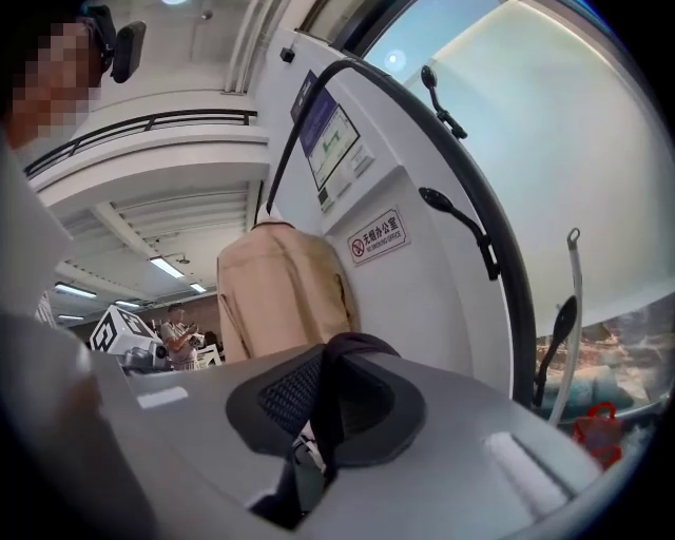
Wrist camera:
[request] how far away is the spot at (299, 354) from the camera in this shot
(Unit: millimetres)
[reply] 94 mm.
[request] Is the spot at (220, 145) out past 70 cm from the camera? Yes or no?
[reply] Yes.
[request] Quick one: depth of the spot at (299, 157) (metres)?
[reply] 0.78 m.
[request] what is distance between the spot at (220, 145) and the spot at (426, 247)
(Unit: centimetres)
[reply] 187 cm.
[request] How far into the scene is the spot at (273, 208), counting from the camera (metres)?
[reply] 0.73 m.
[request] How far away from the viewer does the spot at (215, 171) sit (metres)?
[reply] 1.14 m.
